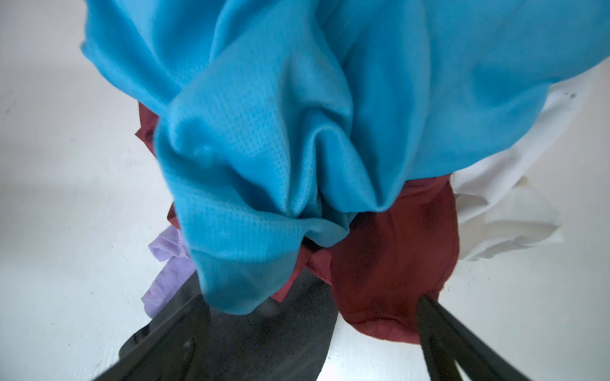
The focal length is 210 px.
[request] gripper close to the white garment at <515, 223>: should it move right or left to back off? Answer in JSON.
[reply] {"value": "left"}
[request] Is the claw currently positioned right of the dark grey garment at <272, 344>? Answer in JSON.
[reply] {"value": true}
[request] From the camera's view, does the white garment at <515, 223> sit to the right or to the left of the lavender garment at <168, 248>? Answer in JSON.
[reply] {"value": "right"}
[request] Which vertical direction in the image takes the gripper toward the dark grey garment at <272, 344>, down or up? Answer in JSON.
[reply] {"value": "down"}
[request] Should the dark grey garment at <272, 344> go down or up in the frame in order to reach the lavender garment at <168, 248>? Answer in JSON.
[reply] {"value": "up"}
